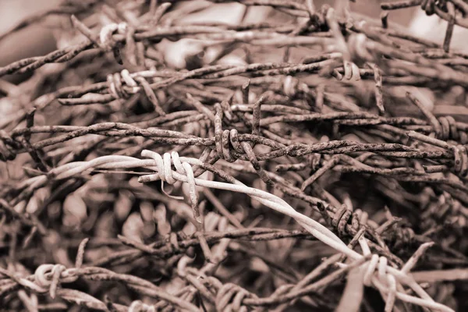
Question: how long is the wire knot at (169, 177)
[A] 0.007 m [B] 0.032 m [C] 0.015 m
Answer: [B]

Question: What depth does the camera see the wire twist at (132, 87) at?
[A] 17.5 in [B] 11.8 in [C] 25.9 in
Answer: [B]

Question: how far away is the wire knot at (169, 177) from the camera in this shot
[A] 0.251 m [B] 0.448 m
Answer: [A]

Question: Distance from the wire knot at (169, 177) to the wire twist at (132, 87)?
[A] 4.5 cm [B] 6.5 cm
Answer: [B]

